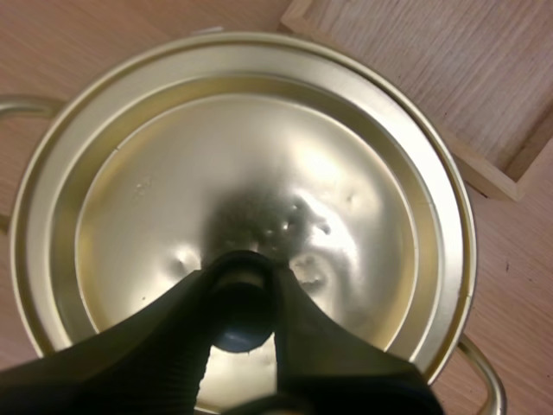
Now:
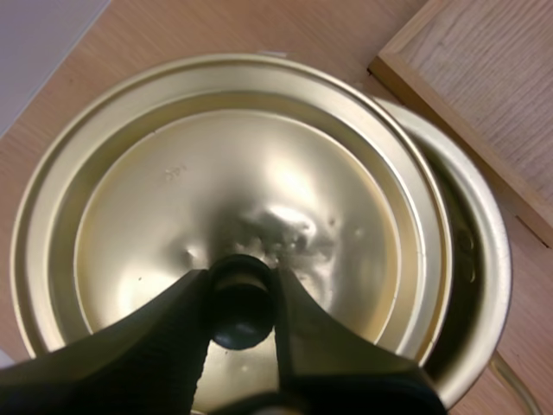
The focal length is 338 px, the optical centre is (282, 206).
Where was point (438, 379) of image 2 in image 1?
hidden
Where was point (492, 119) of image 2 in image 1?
[414, 75]
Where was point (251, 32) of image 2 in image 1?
[138, 13]
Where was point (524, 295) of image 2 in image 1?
hidden
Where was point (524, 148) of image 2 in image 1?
[449, 100]
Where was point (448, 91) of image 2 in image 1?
[364, 51]
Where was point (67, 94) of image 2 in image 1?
out of view
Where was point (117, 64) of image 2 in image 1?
out of view
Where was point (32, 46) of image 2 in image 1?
out of view
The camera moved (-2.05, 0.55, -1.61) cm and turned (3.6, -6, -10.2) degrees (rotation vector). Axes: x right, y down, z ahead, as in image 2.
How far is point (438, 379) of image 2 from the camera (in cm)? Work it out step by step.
Same point in image 1: hidden, so can't triangulate
Depth ≈ 14.7 cm
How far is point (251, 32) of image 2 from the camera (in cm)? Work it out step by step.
Same point in image 1: (138, 13)
Lens distortion: small
Without the rotation = (138, 13) rotated by (-3.6, 6, 10.2) degrees = (214, 28)
Shift in x = 214 - 251 = -37 px
Pixels from centre = 214 - 282 = -68 px
Depth = (focal length * move right - pixels from centre * move ahead) / shift = (338 * (-2.05) - (-68) * (-1.61)) / (-37) = (-692.9 - 109.48) / (-37) = -802.38 / (-37) = 21.7 cm
